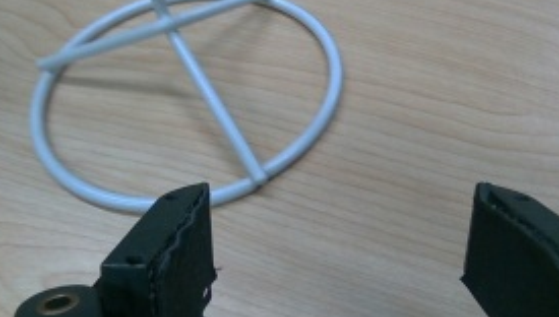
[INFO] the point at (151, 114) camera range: 0.194 m
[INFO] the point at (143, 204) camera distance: 0.163 m
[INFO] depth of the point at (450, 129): 0.174 m
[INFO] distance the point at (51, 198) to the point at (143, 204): 0.038 m
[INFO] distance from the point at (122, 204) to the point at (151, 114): 0.047 m
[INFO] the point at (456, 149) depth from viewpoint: 0.168 m
